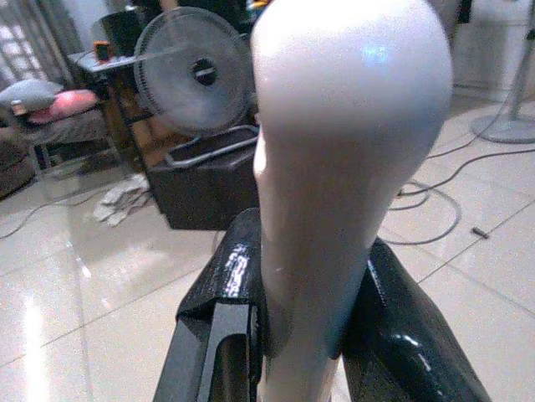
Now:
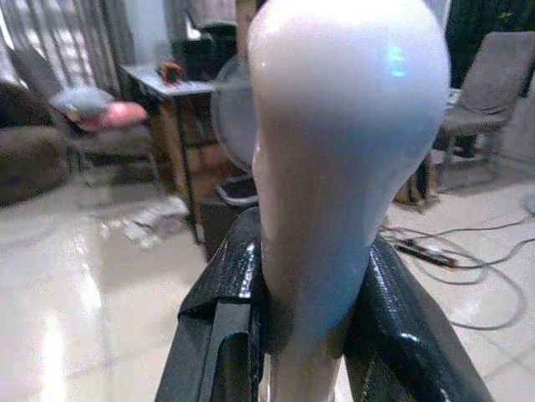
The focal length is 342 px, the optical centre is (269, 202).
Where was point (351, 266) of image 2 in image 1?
on the gripper
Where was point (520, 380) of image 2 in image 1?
[449, 280]
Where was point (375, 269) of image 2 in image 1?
on the gripper
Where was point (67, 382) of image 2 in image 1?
[46, 347]
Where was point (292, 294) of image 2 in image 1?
on the gripper
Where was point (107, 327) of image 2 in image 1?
[80, 297]
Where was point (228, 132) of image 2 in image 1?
[158, 98]
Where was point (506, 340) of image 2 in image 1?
[441, 249]
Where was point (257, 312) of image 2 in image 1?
on the gripper
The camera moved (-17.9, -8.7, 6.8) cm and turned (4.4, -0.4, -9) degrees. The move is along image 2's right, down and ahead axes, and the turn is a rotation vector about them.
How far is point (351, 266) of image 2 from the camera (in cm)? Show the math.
In image 1: it moves with the camera, so can't triangulate
Depth ≈ 5.7 cm
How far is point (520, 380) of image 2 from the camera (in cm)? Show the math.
In image 1: (449, 280)
Lens distortion: small
Without the rotation = (449, 280) rotated by (-4.4, 0.4, 9) degrees = (440, 337)
Parallax in x = 440 - 520 = -80 px
Pixels from centre = 440 - 269 = 171 px
Depth = (focal length * move right - pixels from centre * move ahead) / parallax = (342 * (-17.9) - 171 * 6.8) / (-80) = (-6121.8 - 1162.8) / (-80) = -7284.6 / (-80) = 91.1 cm
